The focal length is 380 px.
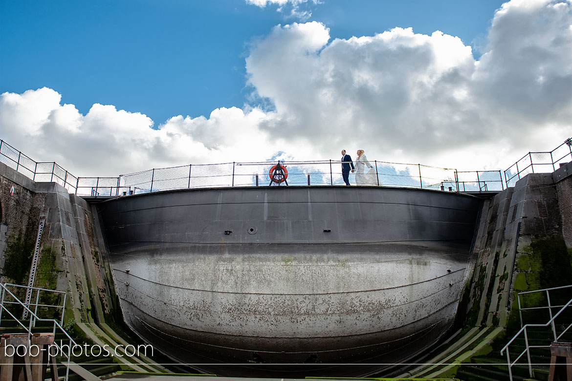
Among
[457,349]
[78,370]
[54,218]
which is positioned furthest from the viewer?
[54,218]

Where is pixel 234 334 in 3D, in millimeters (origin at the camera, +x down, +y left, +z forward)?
(4176, 1477, 11055)

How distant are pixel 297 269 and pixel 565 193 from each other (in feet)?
27.7

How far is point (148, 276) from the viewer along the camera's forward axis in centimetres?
1210

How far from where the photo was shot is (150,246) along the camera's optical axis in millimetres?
12430

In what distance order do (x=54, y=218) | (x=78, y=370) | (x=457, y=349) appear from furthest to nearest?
(x=54, y=218), (x=457, y=349), (x=78, y=370)

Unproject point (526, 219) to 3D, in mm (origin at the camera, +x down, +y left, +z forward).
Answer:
(872, -7328, 11664)

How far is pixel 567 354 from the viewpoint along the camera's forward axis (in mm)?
4672

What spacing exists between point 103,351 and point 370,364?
7510 mm

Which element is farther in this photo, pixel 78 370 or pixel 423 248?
pixel 423 248

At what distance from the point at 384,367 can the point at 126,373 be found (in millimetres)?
7340

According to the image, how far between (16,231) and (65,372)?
20.9ft

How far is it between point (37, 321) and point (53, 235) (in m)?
2.65

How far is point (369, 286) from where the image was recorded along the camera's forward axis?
11188 millimetres

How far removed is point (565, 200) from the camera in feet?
37.8

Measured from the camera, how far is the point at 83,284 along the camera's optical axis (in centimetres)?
1185

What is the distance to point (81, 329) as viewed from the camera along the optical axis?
34.4 feet

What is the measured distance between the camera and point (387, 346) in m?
11.5

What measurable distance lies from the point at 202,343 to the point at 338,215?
5.59 meters

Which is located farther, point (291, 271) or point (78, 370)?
point (291, 271)

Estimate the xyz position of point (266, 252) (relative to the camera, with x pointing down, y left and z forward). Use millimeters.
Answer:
(1873, 580, 11492)

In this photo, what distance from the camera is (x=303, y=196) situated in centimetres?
1205
